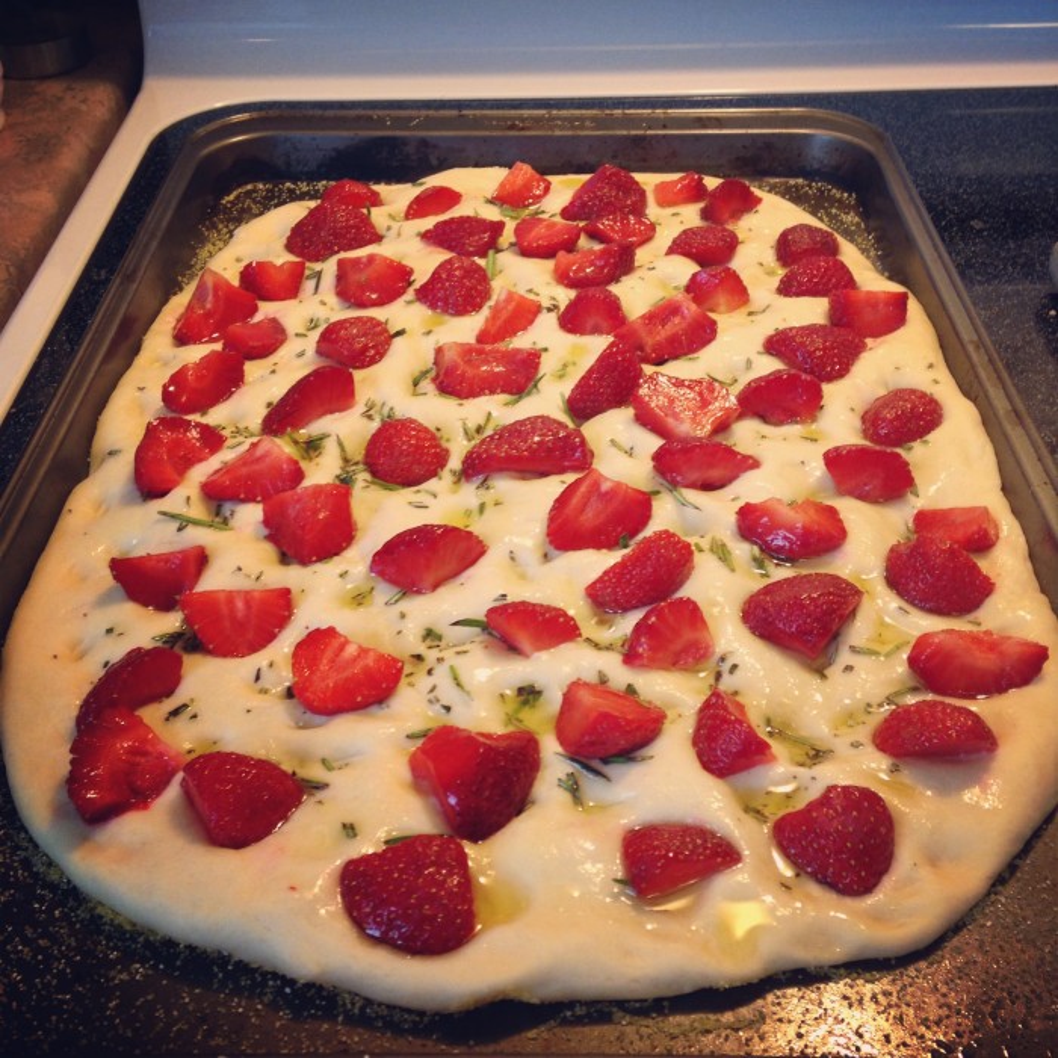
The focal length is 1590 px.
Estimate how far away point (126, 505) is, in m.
0.458
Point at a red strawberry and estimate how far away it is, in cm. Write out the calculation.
Pixel: (975, 662)
Endpoints: (907, 661), (1045, 662)
Span in the image = √((1045 − 907)² + (662 − 661)²) = 138 px
Real span ≈ 3.5 cm
Depth = focal length × real span / span in the image = 1590 × 3.5 / 138 = 40.3 cm
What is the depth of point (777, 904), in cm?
36.7
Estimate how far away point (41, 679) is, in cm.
41.6
